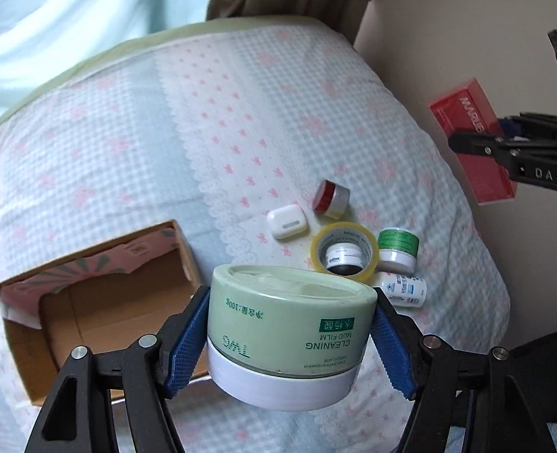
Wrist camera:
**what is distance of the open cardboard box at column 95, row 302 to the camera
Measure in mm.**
300 mm

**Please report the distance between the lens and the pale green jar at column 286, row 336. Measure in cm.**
7.1 cm

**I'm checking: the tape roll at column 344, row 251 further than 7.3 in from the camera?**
yep

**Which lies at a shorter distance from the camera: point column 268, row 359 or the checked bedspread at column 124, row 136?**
point column 268, row 359

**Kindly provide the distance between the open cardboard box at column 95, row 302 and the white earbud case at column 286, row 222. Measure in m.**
0.321 m

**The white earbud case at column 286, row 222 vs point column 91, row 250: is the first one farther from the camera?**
yep

